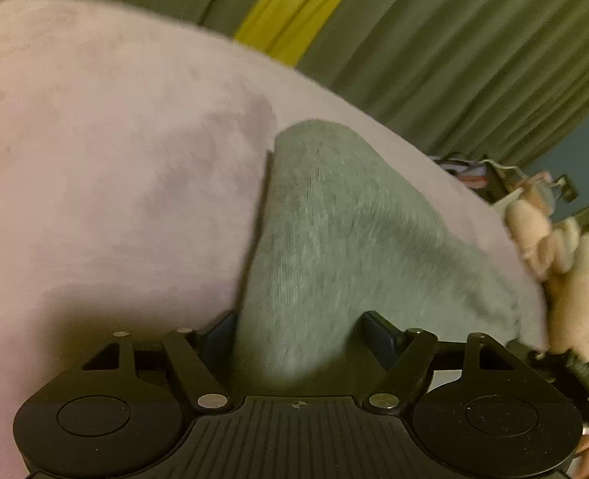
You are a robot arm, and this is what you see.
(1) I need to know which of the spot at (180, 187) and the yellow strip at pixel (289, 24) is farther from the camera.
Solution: yellow strip at pixel (289, 24)
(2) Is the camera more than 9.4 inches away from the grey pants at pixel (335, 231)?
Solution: No.
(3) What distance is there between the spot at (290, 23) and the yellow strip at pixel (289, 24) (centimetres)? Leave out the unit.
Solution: 0.7
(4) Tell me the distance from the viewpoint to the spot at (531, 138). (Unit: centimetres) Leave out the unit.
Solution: 115.1
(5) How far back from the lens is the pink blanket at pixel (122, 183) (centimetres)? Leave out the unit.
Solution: 13.9
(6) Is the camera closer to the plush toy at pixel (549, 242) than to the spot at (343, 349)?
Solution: No.
